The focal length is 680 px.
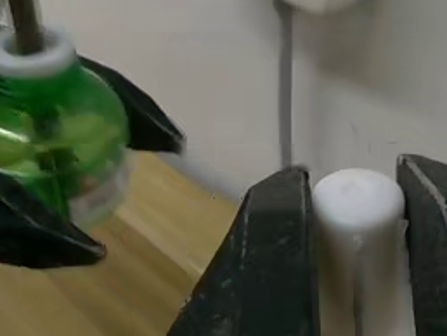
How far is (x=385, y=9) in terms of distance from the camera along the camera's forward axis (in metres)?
0.271

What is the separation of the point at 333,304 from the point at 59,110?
0.347 ft

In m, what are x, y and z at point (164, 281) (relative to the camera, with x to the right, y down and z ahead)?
(-0.036, 0.071, 0.441)

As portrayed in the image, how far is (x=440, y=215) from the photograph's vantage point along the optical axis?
0.080 meters

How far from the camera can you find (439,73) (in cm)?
26.7

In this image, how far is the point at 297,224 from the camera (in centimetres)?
7.9

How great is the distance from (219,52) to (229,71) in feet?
0.039

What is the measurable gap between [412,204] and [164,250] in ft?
1.232

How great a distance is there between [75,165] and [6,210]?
0.082 ft

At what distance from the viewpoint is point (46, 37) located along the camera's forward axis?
18.0 centimetres

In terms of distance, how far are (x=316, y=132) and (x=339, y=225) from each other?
259 millimetres

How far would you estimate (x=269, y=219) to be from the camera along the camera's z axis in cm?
8.1

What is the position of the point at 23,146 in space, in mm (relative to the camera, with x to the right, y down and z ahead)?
(-50, -6, 176)

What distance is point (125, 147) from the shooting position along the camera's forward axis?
0.204 metres

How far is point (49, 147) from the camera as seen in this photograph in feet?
0.582

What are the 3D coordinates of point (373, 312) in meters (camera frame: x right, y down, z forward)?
(0.021, 0.020, 0.096)

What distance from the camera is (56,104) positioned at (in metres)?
0.177
